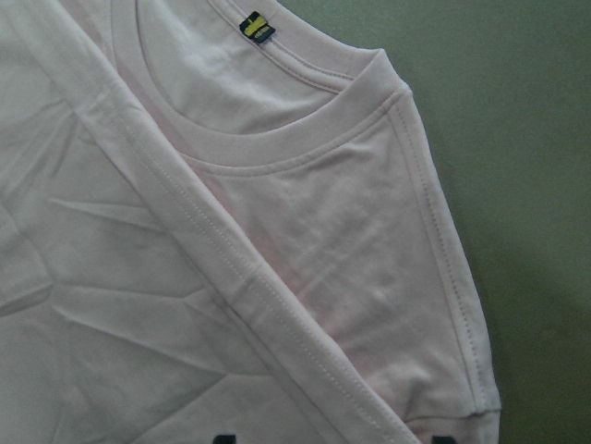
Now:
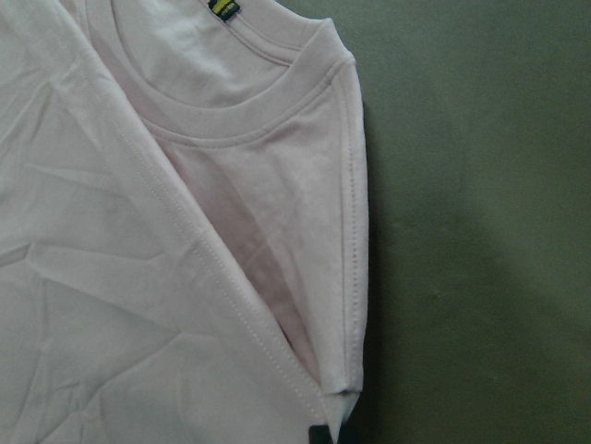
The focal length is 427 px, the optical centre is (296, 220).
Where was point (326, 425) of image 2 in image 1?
out of view
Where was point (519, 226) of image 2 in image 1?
out of view
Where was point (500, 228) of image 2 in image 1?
out of view
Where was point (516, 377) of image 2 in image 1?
out of view
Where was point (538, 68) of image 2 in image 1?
out of view
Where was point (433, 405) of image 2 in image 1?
out of view
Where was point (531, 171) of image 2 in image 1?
out of view
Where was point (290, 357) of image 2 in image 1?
out of view
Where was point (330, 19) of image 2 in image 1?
moved
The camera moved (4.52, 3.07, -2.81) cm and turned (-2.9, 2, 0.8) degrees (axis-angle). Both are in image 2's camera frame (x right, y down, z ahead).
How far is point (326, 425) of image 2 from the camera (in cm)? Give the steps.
Match in image 1: out of view, so can't triangulate
Estimated depth ~ 15.9 cm
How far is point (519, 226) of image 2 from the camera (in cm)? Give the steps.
Match in image 1: out of view, so can't triangulate
Estimated depth ~ 18.4 cm
